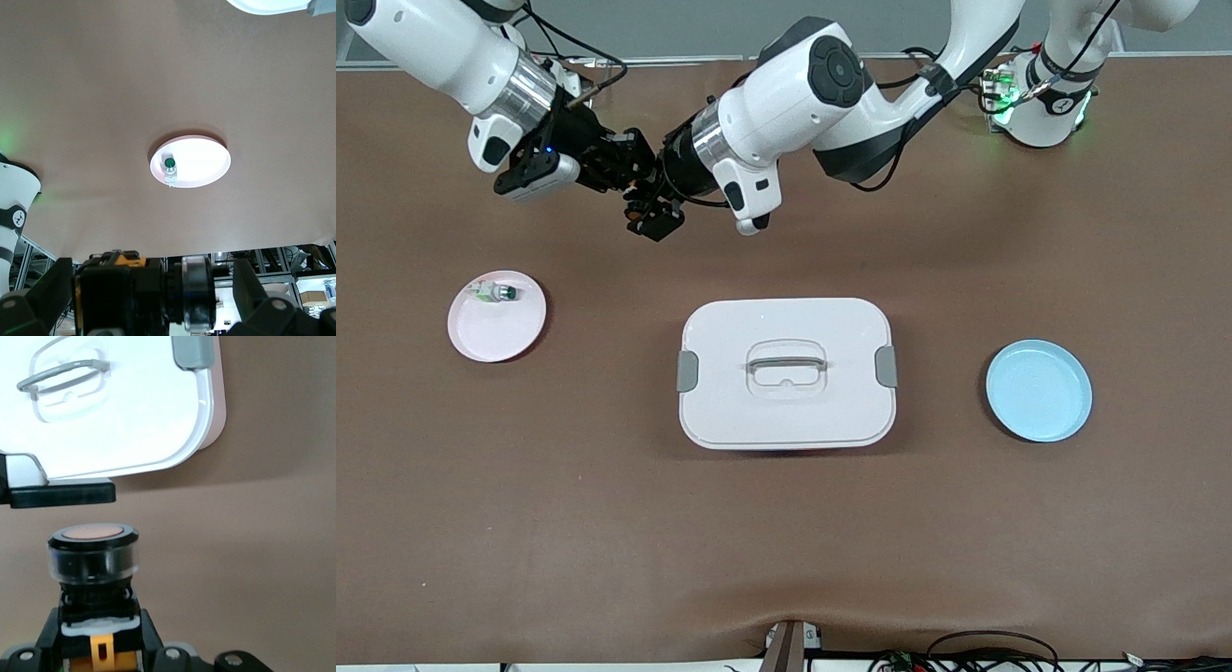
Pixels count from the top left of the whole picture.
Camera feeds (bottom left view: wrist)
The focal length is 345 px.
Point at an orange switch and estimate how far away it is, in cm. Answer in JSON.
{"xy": [96, 554], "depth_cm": 11.9}
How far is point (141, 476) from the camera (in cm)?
53.6
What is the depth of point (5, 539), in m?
0.738
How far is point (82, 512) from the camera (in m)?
0.611
